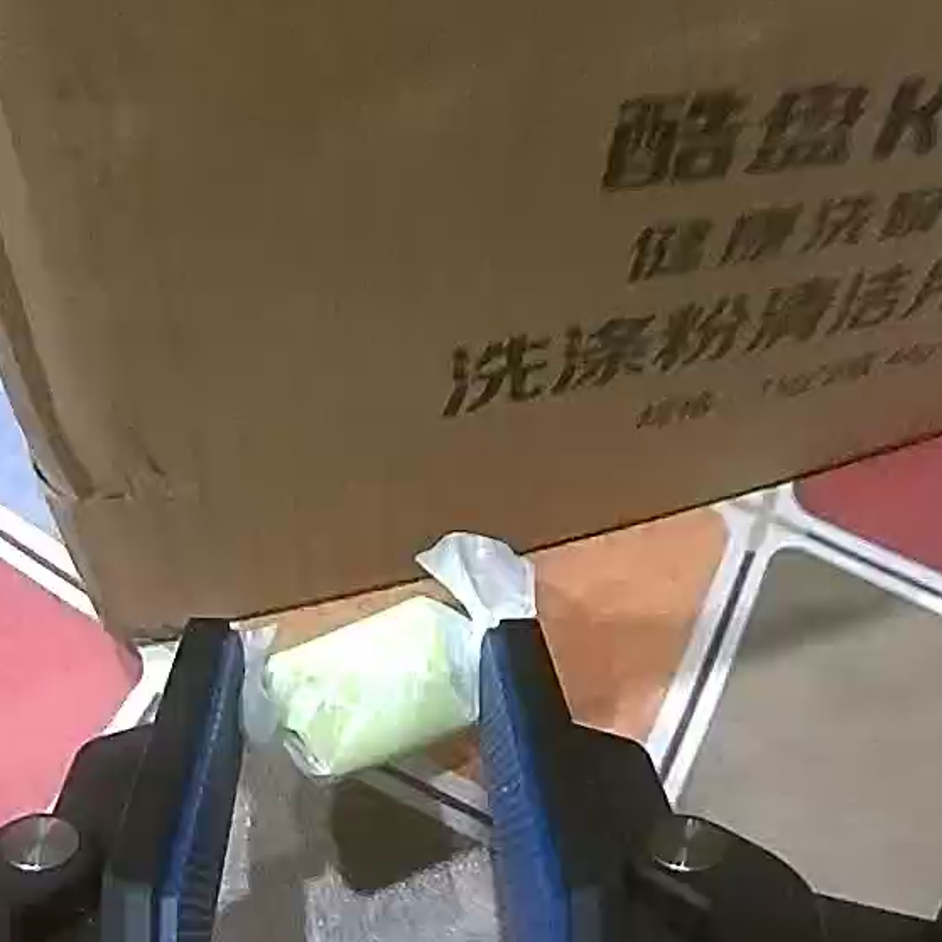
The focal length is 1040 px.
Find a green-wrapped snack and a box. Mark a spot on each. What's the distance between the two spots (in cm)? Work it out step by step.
Green-wrapped snack: pixel (385, 684), depth: about 11.7 cm
Box: pixel (535, 29), depth: about 9.0 cm
Offset in the image plane: about 6.8 cm
Depth offset = 11.7 - 9.0 = 2.7 cm
Total distance = sqrt(offset in the image plane^2 + depth offset^2) = sqrt(6.8^2 + 2.7^2) = 7.3 cm
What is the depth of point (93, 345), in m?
0.11
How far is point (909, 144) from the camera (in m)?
0.11
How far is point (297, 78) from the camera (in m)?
0.09
